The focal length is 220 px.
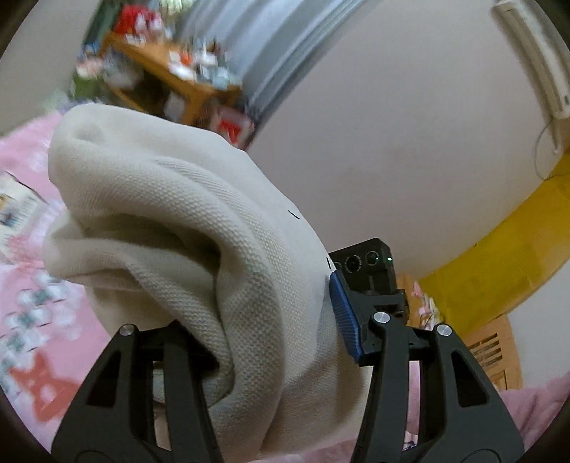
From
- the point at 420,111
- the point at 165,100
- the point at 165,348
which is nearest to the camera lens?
the point at 165,348

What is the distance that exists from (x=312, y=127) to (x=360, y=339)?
1033mm

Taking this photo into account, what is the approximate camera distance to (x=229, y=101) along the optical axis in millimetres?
1290

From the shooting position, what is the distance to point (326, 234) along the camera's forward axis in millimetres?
1304

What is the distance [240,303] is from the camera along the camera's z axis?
74 mm

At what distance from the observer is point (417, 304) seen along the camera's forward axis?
996mm

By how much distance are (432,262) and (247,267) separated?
5.006 ft

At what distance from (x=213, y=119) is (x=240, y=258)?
1390mm

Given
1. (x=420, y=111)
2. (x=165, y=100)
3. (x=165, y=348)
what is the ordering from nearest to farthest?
(x=165, y=348) → (x=420, y=111) → (x=165, y=100)

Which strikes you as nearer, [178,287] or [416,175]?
[178,287]

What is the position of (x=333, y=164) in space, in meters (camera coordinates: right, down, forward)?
(0.244, -0.334, 1.046)

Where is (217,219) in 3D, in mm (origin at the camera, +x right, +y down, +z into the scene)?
(-24, -4, 74)

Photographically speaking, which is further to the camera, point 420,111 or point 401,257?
point 401,257

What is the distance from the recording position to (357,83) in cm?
77.4

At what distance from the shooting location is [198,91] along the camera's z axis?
0.875m

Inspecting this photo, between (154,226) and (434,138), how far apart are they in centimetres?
115.5

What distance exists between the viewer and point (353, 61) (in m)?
0.711

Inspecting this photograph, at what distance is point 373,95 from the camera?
788 millimetres

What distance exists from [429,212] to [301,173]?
2.495 feet

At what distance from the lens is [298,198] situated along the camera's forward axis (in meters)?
1.215

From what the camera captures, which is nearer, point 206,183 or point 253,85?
point 206,183

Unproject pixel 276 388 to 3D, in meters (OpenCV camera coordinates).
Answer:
(-0.003, 0.064, 0.072)

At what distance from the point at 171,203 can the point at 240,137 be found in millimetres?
1364
